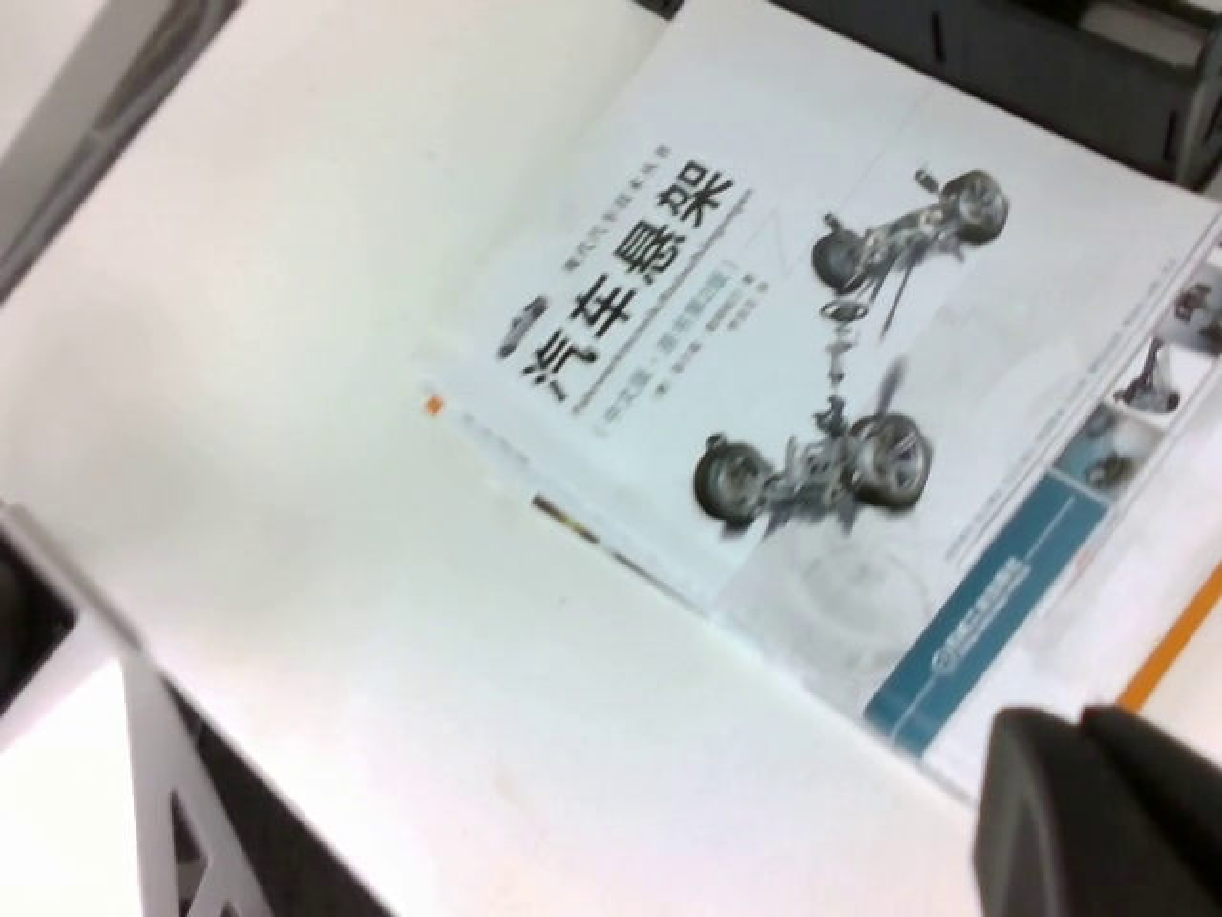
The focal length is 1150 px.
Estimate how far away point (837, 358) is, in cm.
38.3
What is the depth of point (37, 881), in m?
0.48
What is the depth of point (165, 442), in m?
0.52
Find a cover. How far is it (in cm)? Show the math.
Pixel: (854, 352)
Endpoints: (583, 147), (1199, 579)
Span in pixels = √((1199 - 583)² + (579 - 147)²) = 752 px
True span ≈ 26.1 cm
Depth = focal length × true span / span in pixels = 1150 × 26.1 / 752 = 39.9 cm
